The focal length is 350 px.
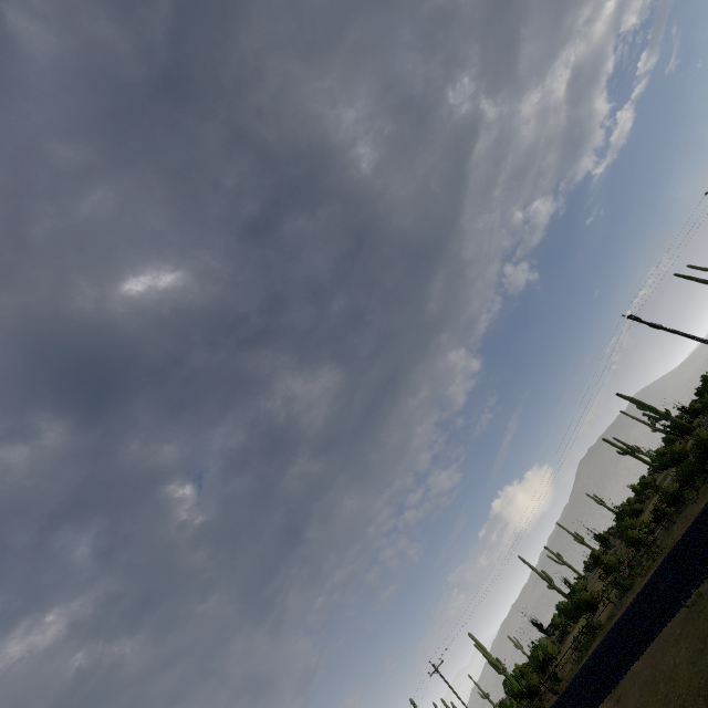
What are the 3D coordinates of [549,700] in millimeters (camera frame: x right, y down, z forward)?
(15314, 27202, 27766)

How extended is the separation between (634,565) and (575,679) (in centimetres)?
873

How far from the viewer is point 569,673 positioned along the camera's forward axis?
26766mm

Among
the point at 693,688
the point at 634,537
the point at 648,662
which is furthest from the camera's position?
the point at 634,537

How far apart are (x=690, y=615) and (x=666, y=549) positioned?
11.4m

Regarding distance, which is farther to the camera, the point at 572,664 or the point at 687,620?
the point at 572,664

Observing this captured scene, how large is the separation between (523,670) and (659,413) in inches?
1612

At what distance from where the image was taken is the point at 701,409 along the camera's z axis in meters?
41.9

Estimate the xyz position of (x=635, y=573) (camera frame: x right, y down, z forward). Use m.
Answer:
(19.58, 15.28, 24.62)

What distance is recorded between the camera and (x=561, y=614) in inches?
2197

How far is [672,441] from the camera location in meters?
55.0

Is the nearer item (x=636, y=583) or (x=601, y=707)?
(x=601, y=707)

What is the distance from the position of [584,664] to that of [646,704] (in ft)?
50.5

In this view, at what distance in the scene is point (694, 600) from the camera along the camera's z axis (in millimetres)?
13234

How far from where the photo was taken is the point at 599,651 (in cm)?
2203

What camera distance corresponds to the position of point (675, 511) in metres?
24.7

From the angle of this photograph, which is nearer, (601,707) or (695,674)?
(695,674)

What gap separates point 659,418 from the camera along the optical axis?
4369 cm

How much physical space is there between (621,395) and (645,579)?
30961 millimetres

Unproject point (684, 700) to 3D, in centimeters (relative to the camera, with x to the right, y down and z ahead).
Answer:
(943, 990, 1011)

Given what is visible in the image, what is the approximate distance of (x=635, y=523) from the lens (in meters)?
36.7

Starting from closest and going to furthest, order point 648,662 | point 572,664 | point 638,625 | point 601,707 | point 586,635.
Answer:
point 648,662 < point 601,707 < point 638,625 < point 572,664 < point 586,635

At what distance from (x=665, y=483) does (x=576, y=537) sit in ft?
140
